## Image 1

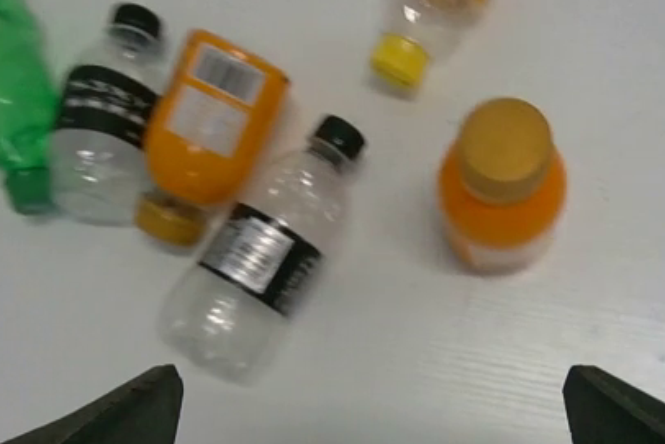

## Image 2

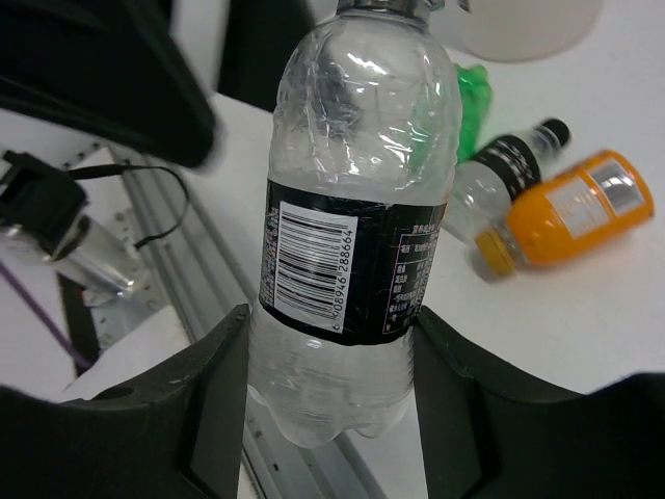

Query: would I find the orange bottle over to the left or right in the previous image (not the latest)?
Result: left
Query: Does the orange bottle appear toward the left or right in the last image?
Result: right
